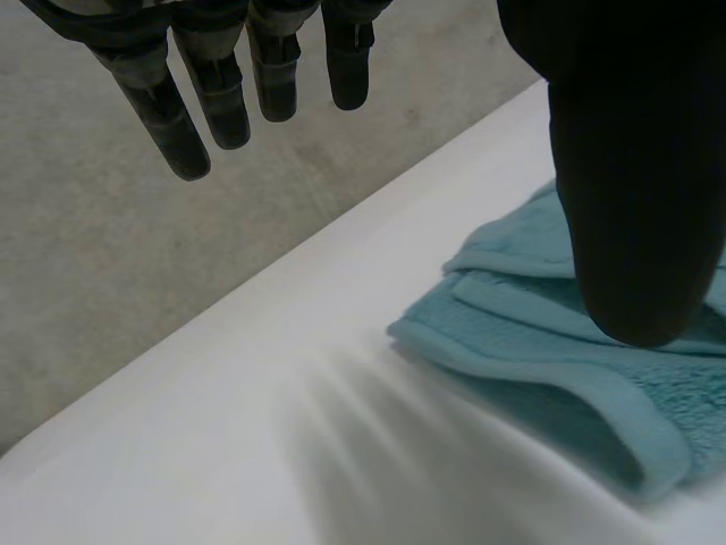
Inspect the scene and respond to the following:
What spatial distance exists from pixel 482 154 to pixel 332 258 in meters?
0.275

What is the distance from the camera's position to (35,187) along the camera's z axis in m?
0.554

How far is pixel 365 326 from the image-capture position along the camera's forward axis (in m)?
0.409

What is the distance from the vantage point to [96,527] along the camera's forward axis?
1.069 ft

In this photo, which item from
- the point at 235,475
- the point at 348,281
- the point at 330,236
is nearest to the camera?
the point at 235,475

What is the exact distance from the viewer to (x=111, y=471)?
1.272ft

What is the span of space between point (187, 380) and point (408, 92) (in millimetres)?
549

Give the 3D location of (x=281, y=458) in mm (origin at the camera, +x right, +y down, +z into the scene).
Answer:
(-55, 122, 299)

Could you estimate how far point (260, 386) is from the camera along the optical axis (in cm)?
39.1

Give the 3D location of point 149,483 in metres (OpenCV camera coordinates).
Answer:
(-0.166, 0.160, 0.342)

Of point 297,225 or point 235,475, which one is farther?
point 297,225

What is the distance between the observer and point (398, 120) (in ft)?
2.385

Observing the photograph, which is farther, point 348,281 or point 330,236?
point 330,236

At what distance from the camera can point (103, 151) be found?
1.884 feet

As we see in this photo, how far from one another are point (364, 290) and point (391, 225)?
144 mm

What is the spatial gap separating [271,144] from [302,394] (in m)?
0.426

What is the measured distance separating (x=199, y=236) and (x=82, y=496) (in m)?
0.359

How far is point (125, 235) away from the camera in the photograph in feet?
1.977

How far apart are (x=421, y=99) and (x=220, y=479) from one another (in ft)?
2.102

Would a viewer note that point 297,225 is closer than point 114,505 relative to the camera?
No

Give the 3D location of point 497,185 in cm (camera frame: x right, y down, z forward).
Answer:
(16.7, -11.4, 55.8)

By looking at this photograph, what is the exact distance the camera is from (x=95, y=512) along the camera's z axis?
343 mm

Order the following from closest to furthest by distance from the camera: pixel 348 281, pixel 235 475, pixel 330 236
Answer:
pixel 235 475 < pixel 348 281 < pixel 330 236
